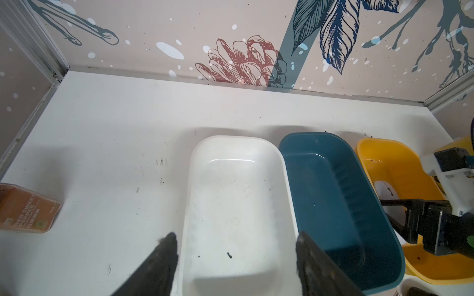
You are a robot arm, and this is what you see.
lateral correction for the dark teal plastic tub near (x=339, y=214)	right by 21.0 cm
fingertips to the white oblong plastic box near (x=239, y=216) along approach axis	15.0 cm
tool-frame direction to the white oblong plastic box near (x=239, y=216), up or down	down
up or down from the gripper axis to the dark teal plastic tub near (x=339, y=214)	down
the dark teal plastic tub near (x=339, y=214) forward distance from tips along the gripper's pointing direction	17.7 cm
